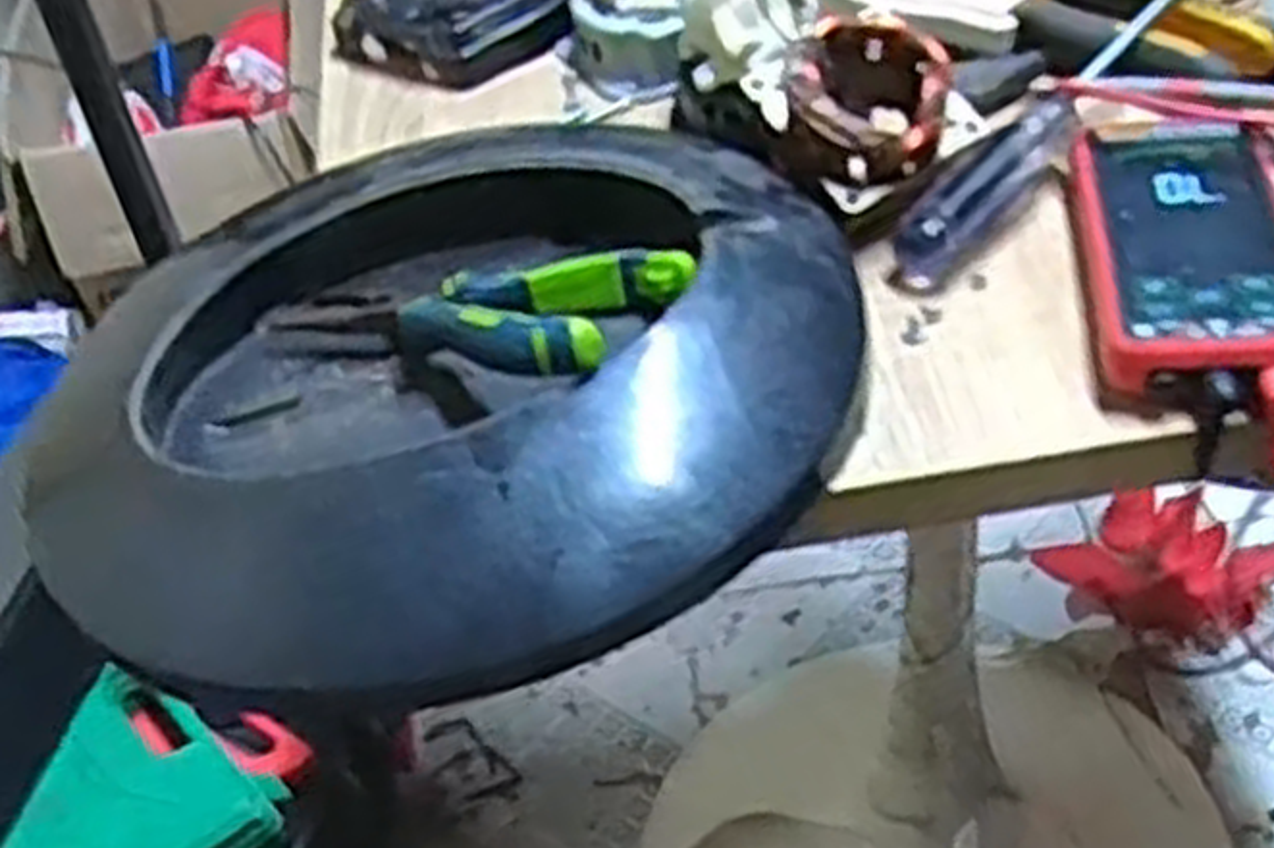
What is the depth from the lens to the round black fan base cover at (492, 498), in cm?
55.5
